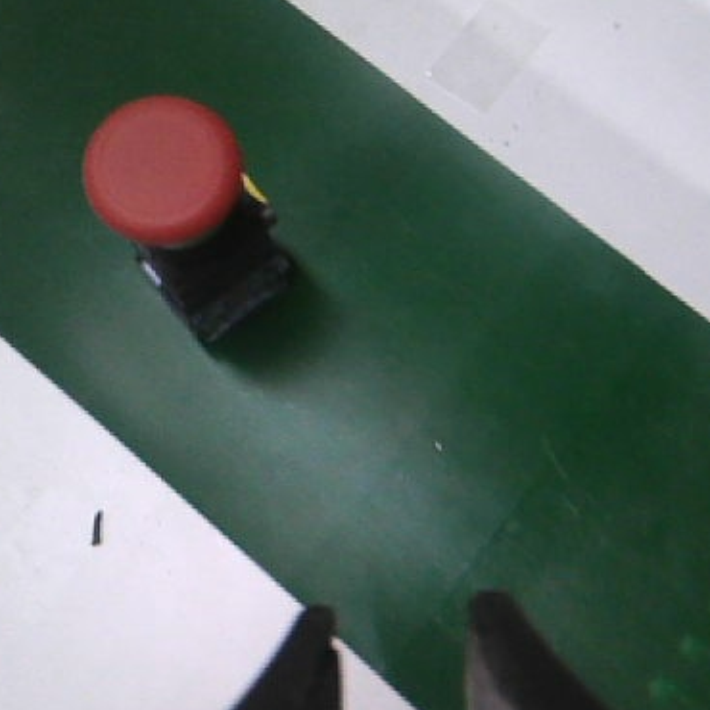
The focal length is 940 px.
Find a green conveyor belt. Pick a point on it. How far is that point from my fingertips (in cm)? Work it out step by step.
Where the fingertips would meet: pixel (419, 676), depth ~ 11.7 cm
Green conveyor belt: pixel (474, 405), depth ~ 29.1 cm
Forward = object depth - fingertip depth = 29.1 - 11.7 = 17.4 cm
Right of the fingertips ~ 2.2 cm
Down from the fingertips ~ -3.5 cm
Straight-line distance = sqrt(forward**2 + right**2 + down**2) = sqrt(17.4**2 + 2.2**2 + (-3.5)**2) = 17.9 cm
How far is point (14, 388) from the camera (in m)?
0.368
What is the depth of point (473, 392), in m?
0.292
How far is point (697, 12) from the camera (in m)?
0.404
